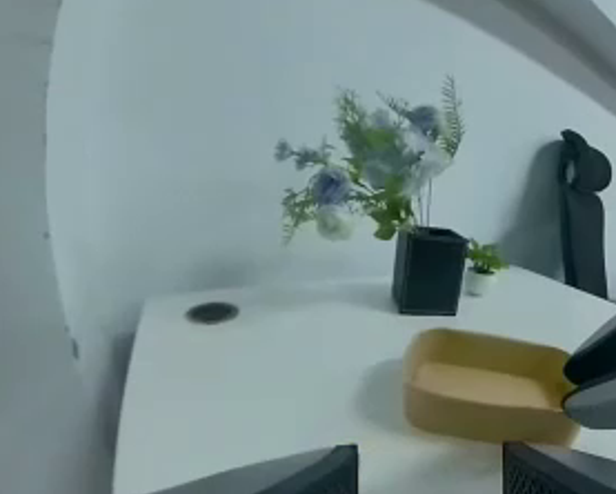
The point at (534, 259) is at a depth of 0.906 metres.
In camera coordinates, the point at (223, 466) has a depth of 0.218 metres.
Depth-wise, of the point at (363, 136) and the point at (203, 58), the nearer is the point at (363, 136).
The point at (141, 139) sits 0.534 metres from the camera.
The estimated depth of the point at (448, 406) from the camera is 0.219 metres.
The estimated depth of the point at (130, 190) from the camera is 0.543 metres.
